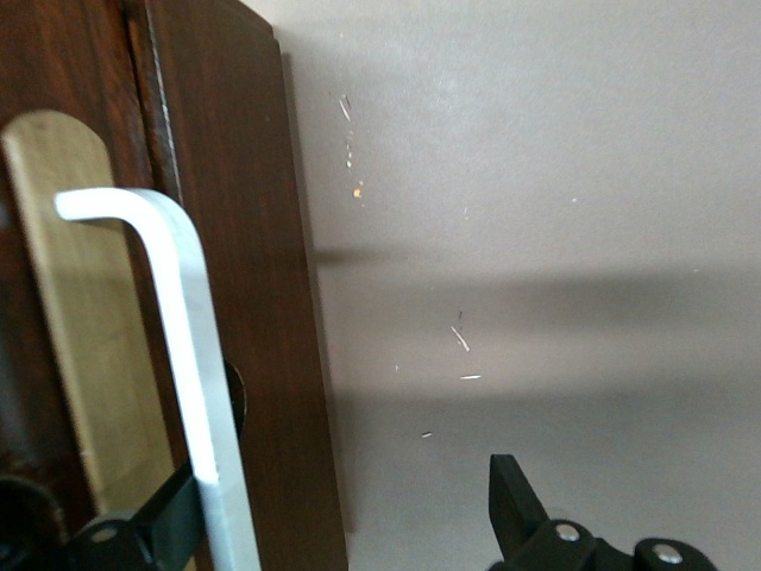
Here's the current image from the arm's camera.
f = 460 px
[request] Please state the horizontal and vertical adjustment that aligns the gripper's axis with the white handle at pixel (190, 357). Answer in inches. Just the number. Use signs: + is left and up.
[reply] +1.6, +1.9
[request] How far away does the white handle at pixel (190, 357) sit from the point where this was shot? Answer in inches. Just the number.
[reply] 4.7
